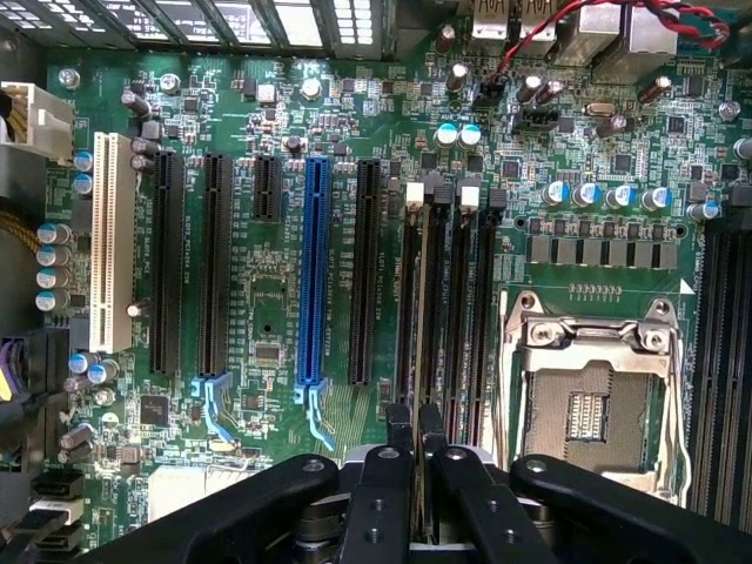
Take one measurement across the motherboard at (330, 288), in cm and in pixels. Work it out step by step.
Physical span ≈ 27.1 cm
Edges: (38, 300), (702, 273)
Span in the image = √((702 - 38)² + (300 - 273)²) = 665 px
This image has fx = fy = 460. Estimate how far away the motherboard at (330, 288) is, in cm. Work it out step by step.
Depth = focal length · physical span / span in the image = 460 · 27.1 / 665 = 18.7 cm
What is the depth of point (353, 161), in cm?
18.9
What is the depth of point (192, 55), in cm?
18.8
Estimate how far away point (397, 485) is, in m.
0.095
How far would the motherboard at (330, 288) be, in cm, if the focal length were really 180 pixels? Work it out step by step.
Depth = focal length · physical span / span in the image = 180 · 27.1 / 665 = 7.3 cm
